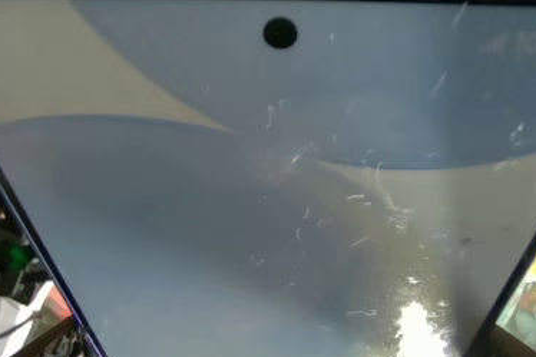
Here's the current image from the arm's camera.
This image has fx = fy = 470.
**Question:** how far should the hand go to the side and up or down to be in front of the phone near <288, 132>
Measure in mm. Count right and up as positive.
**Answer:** (1, 51)

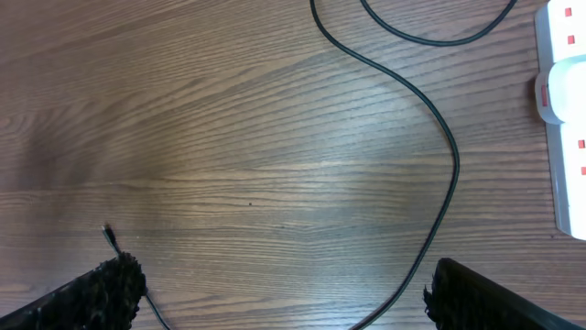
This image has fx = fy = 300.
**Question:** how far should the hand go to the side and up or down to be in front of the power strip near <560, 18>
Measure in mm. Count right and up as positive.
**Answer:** (220, 78)

